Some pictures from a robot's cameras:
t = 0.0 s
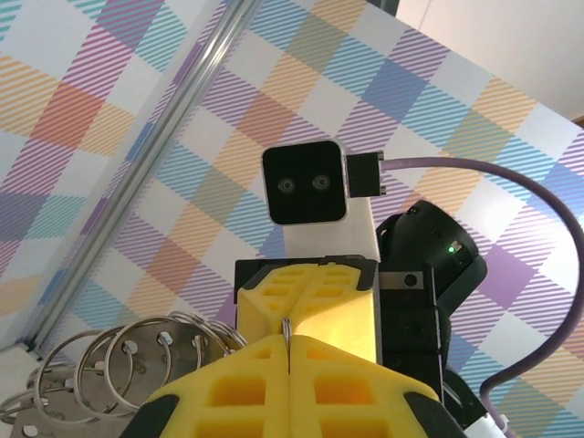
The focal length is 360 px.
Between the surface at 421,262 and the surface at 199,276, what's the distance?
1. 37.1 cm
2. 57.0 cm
2

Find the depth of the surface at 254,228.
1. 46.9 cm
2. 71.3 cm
2

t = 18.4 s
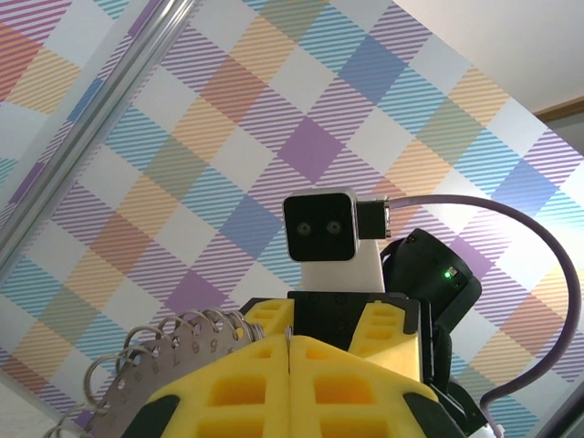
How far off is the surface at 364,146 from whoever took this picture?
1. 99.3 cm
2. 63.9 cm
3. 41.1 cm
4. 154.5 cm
2

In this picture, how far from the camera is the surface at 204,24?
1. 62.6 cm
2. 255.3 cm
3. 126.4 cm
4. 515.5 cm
1

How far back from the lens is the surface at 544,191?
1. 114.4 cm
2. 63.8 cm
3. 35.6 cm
2

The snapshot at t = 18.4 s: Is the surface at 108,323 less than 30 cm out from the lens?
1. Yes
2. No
2

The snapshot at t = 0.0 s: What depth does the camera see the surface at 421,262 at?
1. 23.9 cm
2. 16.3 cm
1

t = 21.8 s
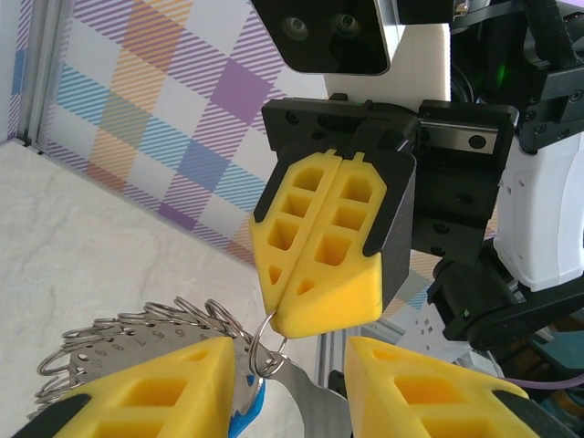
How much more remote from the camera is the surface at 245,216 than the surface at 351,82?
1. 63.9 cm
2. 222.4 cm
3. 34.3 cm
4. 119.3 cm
1

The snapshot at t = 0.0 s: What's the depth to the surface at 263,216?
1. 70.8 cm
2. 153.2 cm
1

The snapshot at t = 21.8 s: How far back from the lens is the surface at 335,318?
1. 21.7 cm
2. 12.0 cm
2

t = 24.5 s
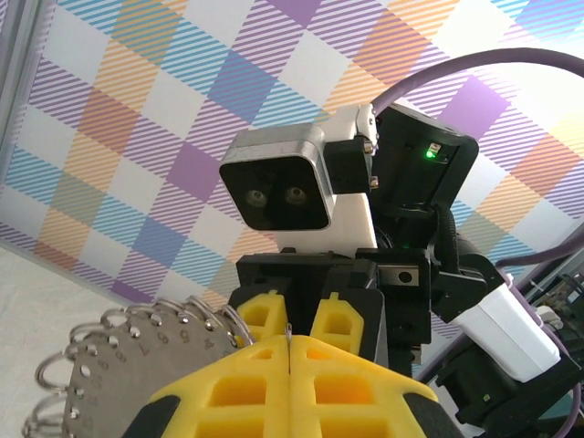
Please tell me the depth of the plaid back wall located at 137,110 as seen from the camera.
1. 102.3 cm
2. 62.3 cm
2

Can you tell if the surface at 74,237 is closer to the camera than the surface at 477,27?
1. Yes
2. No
2

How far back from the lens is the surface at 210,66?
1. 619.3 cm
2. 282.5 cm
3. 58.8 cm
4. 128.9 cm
3

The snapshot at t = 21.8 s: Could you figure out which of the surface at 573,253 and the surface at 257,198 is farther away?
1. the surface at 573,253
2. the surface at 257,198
2

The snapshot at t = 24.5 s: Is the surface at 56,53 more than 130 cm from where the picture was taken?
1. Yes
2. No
2

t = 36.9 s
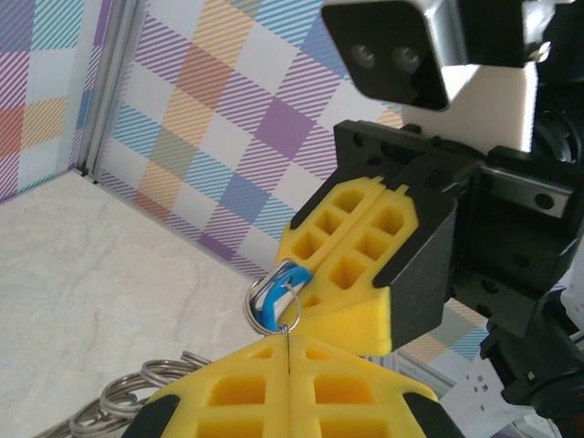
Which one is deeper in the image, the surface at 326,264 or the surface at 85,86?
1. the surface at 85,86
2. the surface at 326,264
1

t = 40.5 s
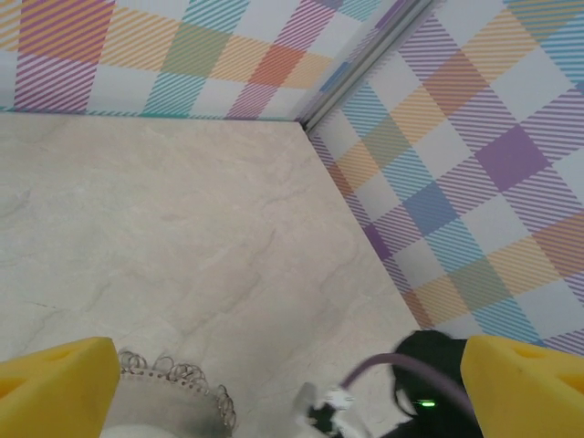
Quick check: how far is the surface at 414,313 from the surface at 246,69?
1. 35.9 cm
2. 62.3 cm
2

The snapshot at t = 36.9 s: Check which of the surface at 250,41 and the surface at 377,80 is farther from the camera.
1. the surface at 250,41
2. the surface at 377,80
1

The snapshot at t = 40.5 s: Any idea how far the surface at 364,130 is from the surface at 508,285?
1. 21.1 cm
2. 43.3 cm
2

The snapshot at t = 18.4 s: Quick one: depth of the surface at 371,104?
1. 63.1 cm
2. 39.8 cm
1

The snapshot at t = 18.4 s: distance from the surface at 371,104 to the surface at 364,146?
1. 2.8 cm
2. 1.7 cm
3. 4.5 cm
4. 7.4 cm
4

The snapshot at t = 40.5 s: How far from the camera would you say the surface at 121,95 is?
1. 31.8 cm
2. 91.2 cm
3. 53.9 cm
3

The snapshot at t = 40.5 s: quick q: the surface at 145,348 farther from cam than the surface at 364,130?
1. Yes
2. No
2

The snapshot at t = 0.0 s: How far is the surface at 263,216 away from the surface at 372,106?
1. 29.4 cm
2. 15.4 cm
1

